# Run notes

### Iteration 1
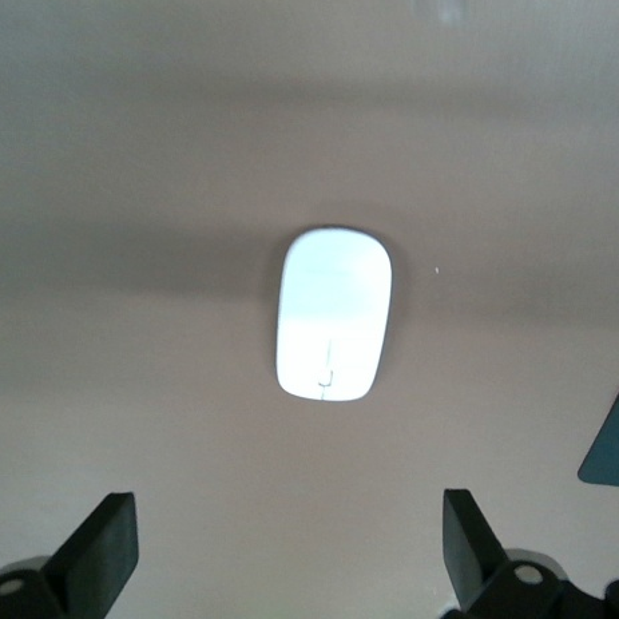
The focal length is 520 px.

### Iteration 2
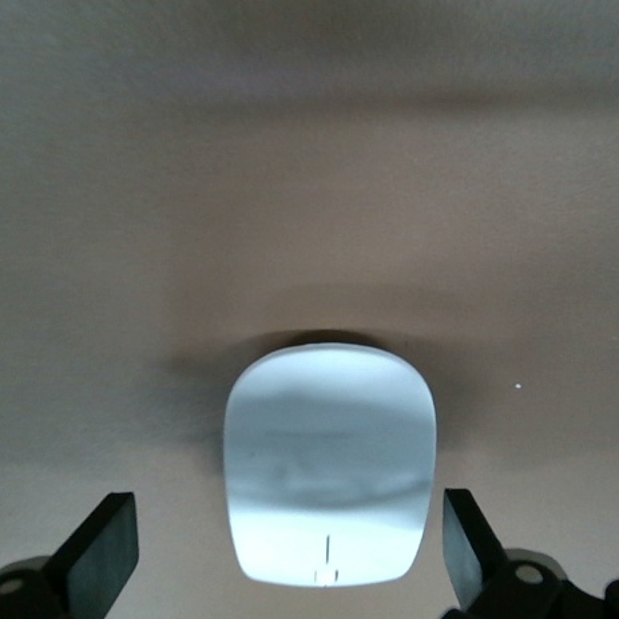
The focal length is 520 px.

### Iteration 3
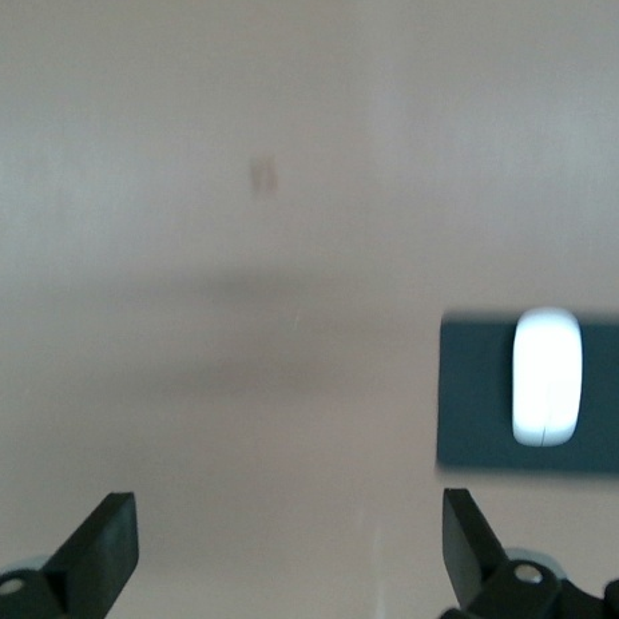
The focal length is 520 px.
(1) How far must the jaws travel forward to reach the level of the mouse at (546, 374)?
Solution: approx. 294 mm
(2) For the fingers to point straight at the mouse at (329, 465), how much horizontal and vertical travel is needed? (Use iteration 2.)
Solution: 12 mm to the right and 20 mm up
